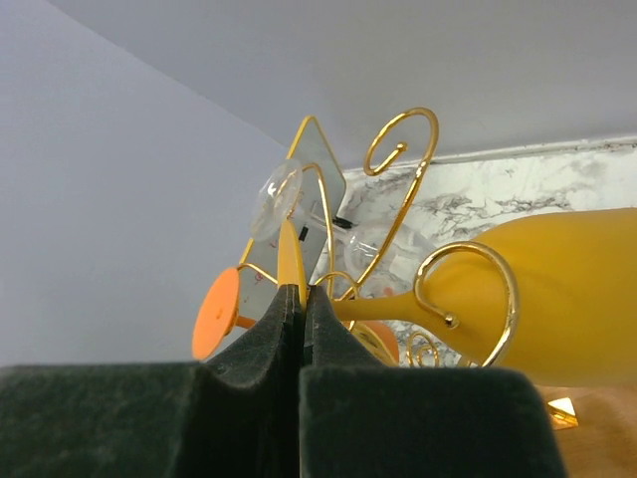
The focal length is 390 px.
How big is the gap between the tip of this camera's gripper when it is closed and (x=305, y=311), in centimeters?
3.7

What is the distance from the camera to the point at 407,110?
59.4 cm

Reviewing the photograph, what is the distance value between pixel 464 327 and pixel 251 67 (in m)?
0.616

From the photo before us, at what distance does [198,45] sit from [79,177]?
345mm

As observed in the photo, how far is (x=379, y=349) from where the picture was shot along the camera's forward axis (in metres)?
0.245

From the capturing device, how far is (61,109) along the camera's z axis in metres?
0.717

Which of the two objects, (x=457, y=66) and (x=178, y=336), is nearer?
(x=457, y=66)

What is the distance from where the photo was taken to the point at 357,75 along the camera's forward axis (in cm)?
55.6

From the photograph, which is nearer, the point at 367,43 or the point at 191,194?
the point at 367,43

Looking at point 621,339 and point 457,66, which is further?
point 457,66

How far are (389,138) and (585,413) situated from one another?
0.510 meters

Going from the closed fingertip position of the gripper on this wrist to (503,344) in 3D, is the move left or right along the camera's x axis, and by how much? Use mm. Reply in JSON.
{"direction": "right", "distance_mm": 74}

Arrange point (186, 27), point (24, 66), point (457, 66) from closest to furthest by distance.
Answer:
point (457, 66)
point (186, 27)
point (24, 66)

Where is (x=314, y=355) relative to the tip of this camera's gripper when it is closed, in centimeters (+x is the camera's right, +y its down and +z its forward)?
(0.4, 0.4, -7.0)

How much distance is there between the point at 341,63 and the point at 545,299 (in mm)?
481

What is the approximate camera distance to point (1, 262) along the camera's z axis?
686 millimetres

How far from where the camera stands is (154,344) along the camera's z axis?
2.739 ft

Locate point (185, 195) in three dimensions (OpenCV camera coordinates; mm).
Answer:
(-295, -100, 846)

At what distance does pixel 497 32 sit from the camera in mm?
389

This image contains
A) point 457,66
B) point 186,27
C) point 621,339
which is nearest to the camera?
point 621,339

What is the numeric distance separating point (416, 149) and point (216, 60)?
386 millimetres

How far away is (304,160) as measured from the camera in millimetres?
631

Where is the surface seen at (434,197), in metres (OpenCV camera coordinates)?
(0.192, -0.075, 0.662)

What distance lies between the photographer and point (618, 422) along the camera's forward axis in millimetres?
338

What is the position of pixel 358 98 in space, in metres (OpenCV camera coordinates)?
(0.059, -0.228, 0.617)

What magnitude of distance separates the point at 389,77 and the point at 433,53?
0.283 ft

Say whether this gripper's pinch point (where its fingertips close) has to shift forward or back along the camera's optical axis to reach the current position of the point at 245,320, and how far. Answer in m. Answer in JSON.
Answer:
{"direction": "forward", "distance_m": 0.147}
